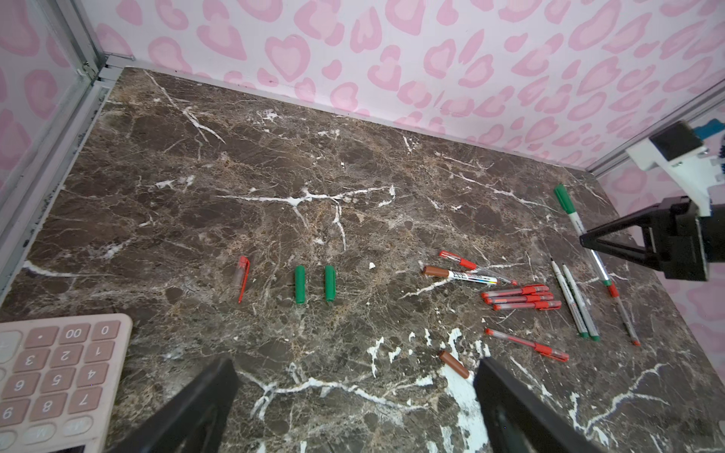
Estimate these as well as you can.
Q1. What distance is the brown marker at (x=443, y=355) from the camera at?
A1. approximately 0.329 m

